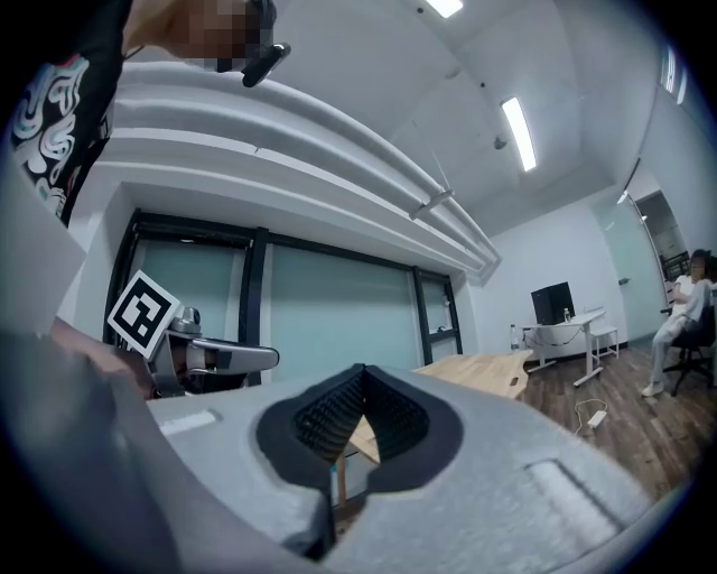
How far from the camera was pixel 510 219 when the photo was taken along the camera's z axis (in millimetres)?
2650

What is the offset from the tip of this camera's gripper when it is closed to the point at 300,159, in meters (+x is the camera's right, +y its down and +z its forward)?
(-0.335, -0.742, 0.698)

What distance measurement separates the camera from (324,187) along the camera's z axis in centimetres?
105.3

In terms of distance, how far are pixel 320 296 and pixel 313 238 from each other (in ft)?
1.51

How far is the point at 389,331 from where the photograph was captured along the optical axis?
165.1 centimetres

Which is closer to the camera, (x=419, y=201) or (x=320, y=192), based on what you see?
(x=320, y=192)

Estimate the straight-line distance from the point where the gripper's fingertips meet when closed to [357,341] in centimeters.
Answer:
137.7

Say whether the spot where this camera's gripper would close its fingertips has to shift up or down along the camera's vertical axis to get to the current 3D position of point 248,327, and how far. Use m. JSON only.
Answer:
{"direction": "down", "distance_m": 0.215}

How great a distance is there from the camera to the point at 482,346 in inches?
88.32

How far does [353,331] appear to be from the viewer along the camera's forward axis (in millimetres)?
1407

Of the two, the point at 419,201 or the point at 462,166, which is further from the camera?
the point at 462,166

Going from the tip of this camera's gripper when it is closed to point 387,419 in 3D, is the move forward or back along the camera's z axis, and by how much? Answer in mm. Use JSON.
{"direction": "back", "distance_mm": 27}

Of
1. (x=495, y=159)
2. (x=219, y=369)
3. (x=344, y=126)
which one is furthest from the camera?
(x=495, y=159)

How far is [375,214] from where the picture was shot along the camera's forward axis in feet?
4.56

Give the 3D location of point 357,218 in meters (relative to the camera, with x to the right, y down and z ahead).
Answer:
(-0.029, -0.514, 1.312)

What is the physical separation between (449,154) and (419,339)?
8.670 feet

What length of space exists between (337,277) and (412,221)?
91.3cm

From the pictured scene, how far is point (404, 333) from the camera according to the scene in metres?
1.78

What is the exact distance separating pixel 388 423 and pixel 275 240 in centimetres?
129.4

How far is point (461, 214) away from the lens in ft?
4.77

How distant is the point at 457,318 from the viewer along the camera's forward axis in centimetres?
243.4

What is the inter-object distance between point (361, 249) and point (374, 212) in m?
0.35

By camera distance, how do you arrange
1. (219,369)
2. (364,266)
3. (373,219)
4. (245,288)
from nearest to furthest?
(219,369)
(245,288)
(373,219)
(364,266)

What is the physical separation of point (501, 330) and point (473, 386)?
2.86 m

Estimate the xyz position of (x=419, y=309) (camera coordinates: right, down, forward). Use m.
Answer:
(0.687, 0.333, 1.932)

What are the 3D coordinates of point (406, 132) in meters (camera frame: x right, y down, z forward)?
(0.555, -1.858, 1.672)

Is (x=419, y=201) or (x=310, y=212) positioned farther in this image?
(x=419, y=201)
